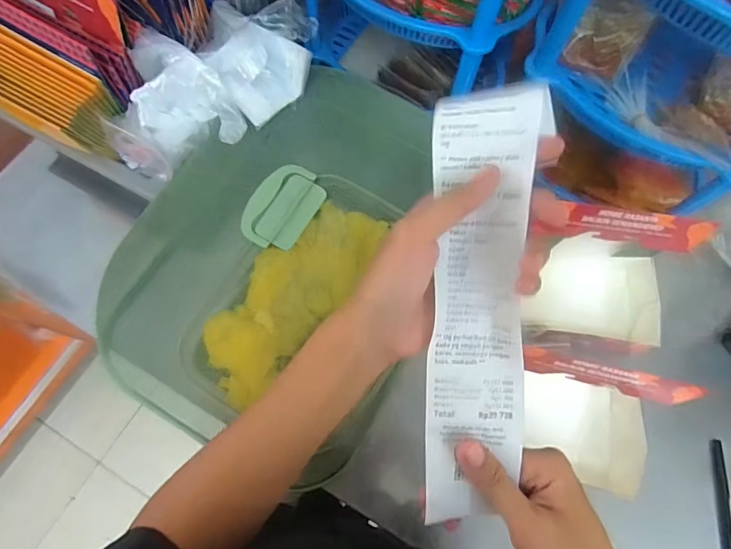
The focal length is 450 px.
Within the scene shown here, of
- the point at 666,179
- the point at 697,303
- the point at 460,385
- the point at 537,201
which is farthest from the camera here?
the point at 697,303

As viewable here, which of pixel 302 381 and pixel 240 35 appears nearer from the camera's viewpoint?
pixel 302 381

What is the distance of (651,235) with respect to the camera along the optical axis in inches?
18.65

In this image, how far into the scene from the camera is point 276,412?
269 millimetres

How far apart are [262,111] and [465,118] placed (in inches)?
11.67

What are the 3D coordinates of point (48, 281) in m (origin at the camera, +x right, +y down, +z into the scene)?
(-0.428, 0.010, 0.608)

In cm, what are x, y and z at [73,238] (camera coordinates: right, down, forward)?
(-38.3, -4.7, 59.2)

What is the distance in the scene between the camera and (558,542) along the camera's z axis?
0.793 feet

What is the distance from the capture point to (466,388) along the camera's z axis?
0.864 ft

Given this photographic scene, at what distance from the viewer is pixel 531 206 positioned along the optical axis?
0.771 feet

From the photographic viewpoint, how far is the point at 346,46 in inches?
26.85

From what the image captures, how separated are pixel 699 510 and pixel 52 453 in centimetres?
139.2

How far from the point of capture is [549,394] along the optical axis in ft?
1.867

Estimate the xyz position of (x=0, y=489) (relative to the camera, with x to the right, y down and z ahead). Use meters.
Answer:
(-0.923, 0.542, 1.140)

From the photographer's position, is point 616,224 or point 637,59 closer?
point 616,224

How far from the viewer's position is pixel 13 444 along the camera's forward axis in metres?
1.124

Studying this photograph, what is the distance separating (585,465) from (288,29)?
1.894 ft

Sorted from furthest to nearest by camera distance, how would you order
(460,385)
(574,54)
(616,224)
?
(574,54) > (616,224) > (460,385)

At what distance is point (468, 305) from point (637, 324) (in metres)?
0.392

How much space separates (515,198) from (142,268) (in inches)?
17.92

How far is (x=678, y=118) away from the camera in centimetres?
47.7

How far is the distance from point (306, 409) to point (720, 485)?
0.518 metres
